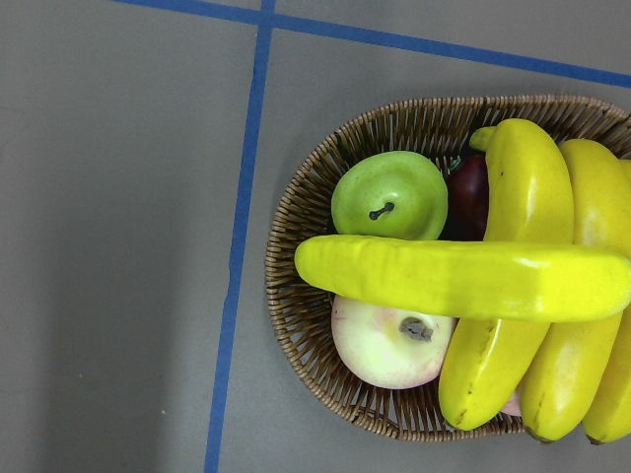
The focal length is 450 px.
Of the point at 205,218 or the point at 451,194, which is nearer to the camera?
the point at 451,194

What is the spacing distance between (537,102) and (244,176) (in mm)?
209

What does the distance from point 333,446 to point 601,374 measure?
0.193 metres

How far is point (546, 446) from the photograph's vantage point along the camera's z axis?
14.35 inches

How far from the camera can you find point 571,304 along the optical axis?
200 millimetres

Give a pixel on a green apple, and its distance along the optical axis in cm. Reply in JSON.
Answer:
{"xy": [389, 194], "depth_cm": 27.8}

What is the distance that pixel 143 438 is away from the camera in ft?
1.089

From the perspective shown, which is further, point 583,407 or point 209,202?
point 209,202

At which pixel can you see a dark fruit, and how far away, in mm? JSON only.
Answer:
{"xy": [468, 192], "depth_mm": 289}

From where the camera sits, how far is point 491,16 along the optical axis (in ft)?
1.127

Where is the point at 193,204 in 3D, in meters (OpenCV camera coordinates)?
(-0.088, -0.022, 0.328)

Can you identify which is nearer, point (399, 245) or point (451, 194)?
point (399, 245)

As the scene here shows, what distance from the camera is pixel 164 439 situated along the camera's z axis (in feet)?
1.094

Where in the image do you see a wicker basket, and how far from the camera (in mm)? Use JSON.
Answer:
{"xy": [296, 217], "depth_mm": 308}

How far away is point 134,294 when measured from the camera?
1.071 feet

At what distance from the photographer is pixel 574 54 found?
35.2cm

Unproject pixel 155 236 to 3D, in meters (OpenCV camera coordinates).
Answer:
(-0.115, 0.001, 0.326)

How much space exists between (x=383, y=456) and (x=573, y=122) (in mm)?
285

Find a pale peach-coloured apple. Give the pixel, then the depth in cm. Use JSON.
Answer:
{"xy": [394, 340], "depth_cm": 26.7}

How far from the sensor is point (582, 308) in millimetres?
201

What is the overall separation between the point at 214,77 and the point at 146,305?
0.171 meters
